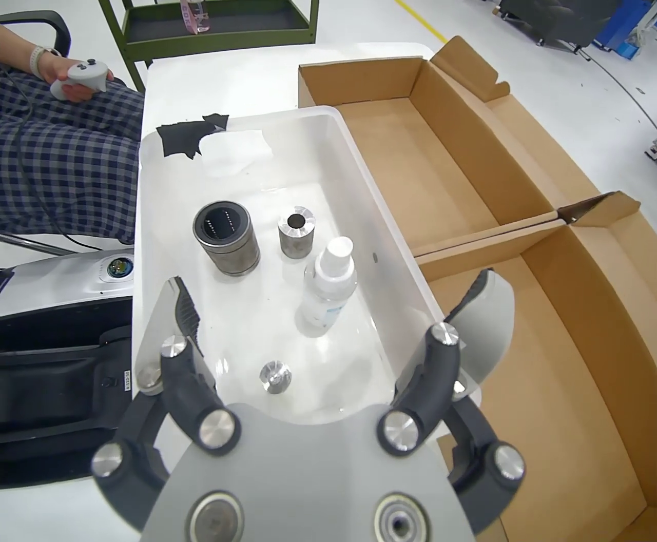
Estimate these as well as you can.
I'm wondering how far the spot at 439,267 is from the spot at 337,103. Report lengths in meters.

0.321

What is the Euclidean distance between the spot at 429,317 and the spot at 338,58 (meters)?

0.536

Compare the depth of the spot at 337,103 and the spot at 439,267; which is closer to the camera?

spot at 439,267

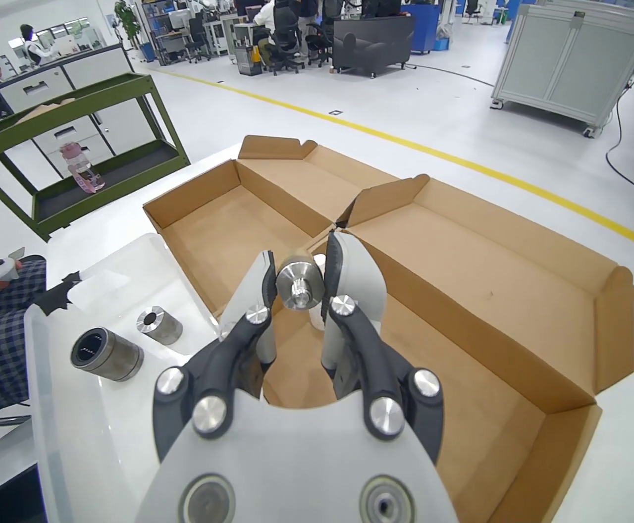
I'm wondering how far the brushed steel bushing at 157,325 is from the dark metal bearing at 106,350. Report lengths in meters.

0.059

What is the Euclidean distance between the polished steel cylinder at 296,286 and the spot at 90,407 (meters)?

0.381

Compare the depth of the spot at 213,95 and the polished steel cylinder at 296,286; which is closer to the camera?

polished steel cylinder at 296,286

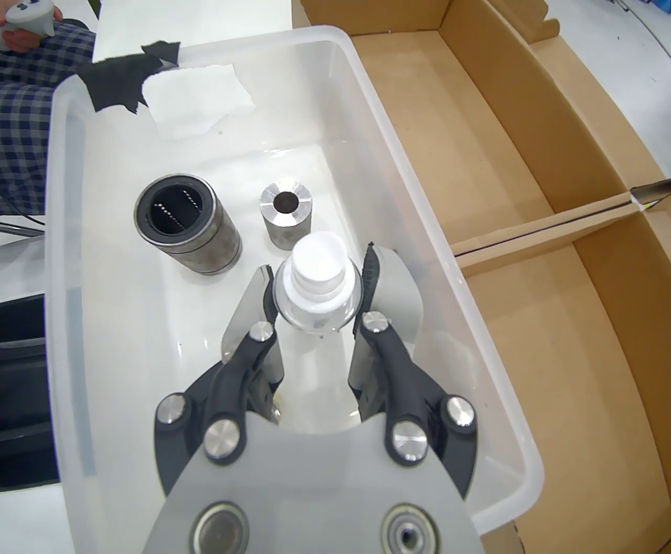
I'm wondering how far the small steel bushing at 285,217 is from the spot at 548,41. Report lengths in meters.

0.546

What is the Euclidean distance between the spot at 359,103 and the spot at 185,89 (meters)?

0.124

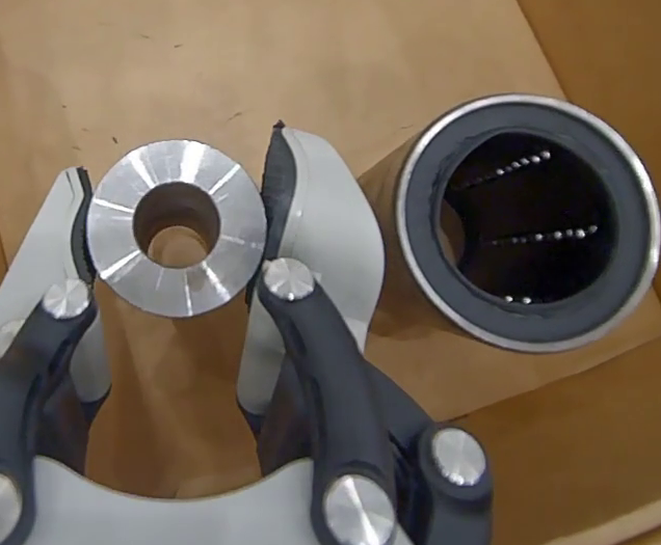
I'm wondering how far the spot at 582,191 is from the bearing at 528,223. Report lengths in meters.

0.023

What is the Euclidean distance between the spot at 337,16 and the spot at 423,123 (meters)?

0.048

